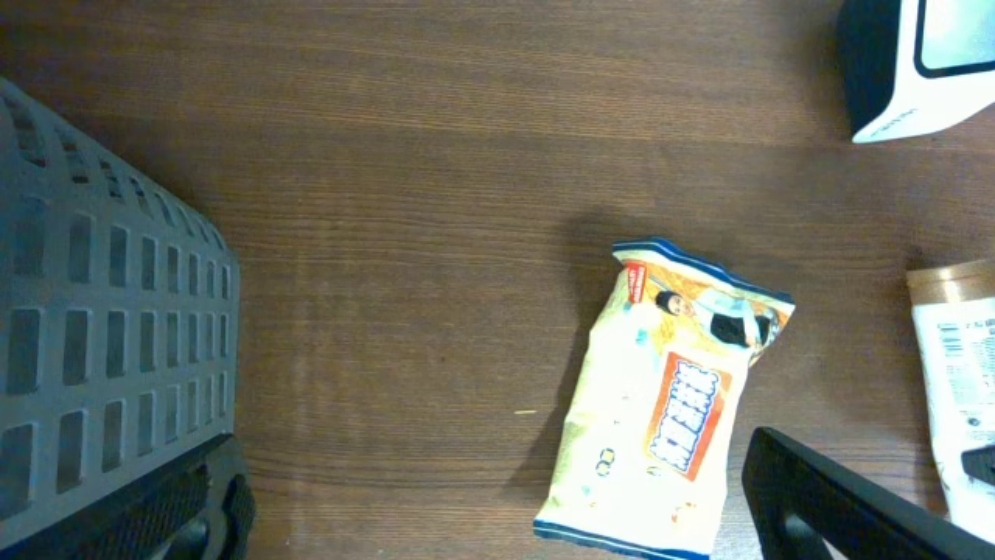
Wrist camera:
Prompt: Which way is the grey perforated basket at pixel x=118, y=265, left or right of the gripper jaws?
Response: left

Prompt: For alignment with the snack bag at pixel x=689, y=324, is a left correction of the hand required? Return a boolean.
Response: false

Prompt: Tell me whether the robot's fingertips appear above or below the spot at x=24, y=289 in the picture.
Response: below

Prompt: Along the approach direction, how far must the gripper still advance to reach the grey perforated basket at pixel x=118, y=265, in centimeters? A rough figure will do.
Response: 11

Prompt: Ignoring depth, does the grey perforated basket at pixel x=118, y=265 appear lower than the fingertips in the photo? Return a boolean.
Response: false

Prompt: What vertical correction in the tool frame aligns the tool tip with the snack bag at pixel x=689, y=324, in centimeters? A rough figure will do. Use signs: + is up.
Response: -10

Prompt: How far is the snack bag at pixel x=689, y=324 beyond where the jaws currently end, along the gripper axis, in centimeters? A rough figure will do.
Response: 22

